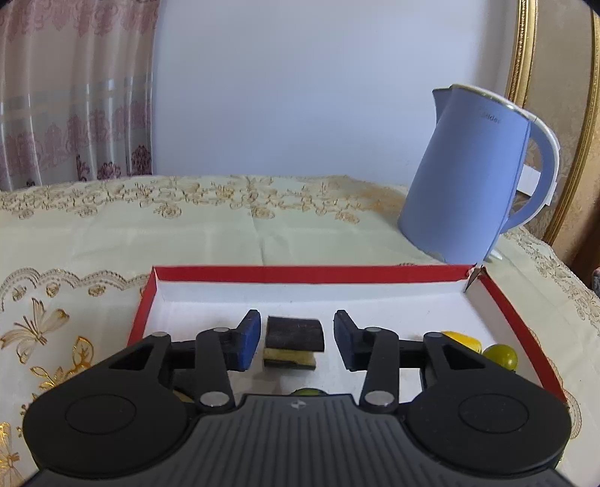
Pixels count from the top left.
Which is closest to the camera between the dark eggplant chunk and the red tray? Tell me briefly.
The dark eggplant chunk, I think.
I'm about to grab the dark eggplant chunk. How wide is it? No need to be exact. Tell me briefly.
Approximately 3 centimeters.
